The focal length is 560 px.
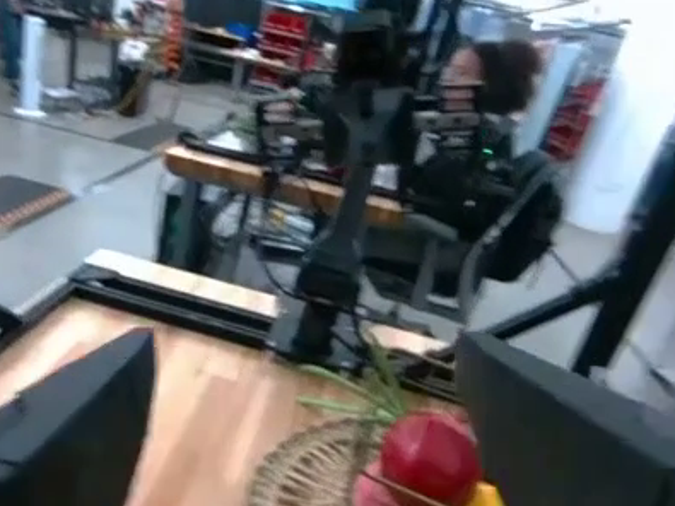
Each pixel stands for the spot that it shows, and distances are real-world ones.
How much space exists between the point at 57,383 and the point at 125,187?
4176mm

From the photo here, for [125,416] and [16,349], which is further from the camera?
[16,349]

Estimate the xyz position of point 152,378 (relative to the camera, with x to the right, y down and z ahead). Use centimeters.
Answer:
(-3.4, 2.3, 9.9)

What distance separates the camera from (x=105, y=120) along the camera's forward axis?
544.0 cm

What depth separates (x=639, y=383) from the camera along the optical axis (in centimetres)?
317.3

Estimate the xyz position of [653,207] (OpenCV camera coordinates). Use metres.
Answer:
(0.370, -0.053, 0.704)

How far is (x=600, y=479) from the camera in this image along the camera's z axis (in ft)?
0.238

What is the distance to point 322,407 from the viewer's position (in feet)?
2.343

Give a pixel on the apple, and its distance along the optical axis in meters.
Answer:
[429,455], 0.438 meters

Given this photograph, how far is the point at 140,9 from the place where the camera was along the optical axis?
522.9cm

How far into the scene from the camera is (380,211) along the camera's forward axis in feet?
5.800

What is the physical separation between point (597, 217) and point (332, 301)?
5201 mm

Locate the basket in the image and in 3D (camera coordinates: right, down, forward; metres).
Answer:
[305,479], at (-0.035, 0.238, 0.578)

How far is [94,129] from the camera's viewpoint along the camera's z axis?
5.111 m

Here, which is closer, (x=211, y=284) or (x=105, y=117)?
(x=211, y=284)

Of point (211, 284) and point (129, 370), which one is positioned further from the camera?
point (211, 284)

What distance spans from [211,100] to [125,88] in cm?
89.0

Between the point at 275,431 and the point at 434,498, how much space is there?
260 mm

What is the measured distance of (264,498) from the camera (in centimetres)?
53.7
